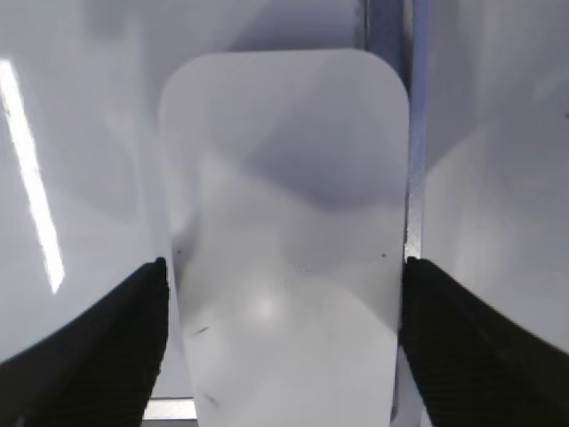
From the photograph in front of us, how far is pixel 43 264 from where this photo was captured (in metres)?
0.159

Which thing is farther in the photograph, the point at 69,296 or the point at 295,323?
the point at 69,296

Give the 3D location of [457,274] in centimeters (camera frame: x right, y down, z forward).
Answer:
(6.4, 2.9, 16.5)

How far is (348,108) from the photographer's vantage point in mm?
105

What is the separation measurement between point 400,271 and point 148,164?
0.281 ft

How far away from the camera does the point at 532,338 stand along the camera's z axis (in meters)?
0.082

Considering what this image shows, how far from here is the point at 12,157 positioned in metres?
0.144

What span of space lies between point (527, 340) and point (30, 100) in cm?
14.7

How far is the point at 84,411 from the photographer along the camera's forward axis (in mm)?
73

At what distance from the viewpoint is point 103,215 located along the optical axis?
15.1 cm

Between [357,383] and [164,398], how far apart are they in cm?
8.8

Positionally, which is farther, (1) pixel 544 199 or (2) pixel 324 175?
(1) pixel 544 199

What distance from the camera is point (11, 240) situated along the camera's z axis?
156 mm

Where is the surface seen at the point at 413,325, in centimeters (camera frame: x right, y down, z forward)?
(3.2, 3.2, 11.0)

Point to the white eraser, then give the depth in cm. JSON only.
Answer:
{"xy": [284, 231], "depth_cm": 11.3}

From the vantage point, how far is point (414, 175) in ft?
0.484

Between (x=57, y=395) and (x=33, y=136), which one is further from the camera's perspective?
(x=33, y=136)

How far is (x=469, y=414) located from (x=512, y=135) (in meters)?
0.096
